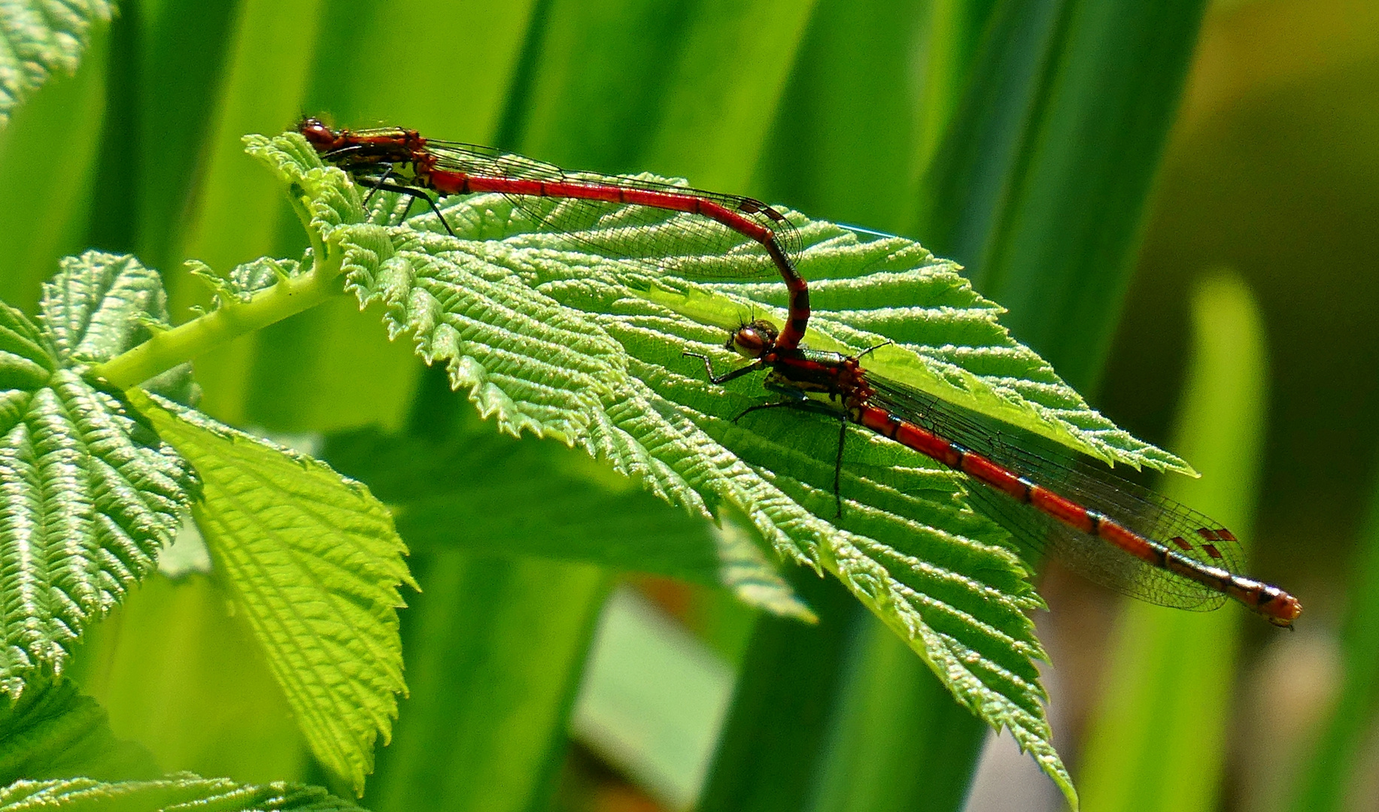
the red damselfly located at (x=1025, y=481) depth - 0.092 m.
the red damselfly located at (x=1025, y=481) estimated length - 0.038 m.
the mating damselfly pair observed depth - 0.081 m.
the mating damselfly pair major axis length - 0.060 m.
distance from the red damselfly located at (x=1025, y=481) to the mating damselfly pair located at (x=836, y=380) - 0.017 m.
